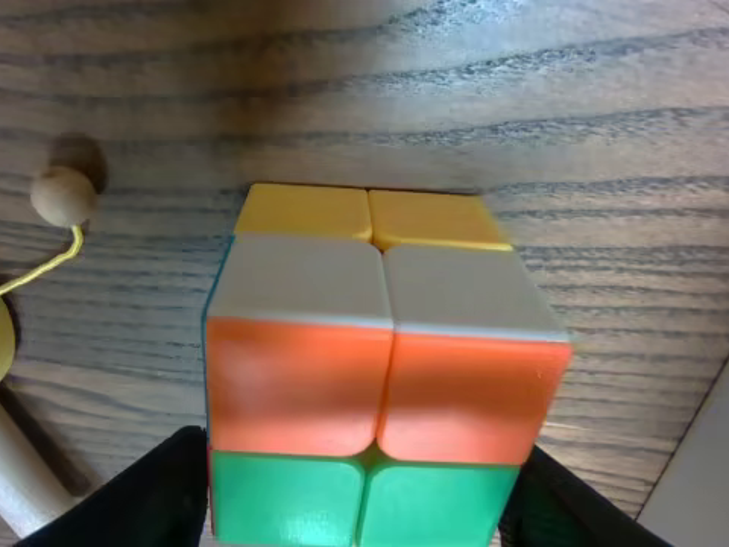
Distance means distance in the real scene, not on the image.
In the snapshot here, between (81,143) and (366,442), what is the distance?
8.2 centimetres

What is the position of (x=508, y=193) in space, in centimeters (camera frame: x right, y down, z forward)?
(3.2, -1.8, 11.0)

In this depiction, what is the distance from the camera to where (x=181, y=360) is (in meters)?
0.129

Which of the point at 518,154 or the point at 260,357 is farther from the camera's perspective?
the point at 518,154

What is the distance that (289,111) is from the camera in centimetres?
9.9

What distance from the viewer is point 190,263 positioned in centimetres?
11.5

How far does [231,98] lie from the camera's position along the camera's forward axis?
0.317 ft

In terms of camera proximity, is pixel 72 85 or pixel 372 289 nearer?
pixel 372 289

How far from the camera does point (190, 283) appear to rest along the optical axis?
0.117 m

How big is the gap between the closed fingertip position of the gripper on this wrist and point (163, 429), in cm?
7.3

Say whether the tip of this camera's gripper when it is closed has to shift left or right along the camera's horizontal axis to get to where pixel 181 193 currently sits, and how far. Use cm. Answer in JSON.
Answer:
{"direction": "left", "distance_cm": 3.7}

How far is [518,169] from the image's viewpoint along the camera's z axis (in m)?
0.108

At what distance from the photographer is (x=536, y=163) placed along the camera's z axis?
0.107m

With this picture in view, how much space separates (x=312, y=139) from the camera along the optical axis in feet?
0.334

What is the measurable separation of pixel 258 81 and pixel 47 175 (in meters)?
0.046

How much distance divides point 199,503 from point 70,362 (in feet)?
0.205

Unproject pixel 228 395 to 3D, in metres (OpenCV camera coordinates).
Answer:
(-0.019, 0.017, 0.070)

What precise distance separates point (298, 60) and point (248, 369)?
60 mm

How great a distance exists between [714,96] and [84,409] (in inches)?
6.75

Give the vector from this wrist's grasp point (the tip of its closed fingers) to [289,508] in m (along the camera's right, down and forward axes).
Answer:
(-0.010, 0.005, -0.013)

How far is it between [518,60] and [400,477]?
8.0 cm

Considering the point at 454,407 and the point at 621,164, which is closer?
the point at 454,407

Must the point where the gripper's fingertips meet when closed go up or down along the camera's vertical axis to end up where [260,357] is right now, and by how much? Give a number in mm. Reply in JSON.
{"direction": "up", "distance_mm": 22}

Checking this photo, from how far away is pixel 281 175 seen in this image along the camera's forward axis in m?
0.105

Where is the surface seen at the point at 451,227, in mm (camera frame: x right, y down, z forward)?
(16, -9, 94)
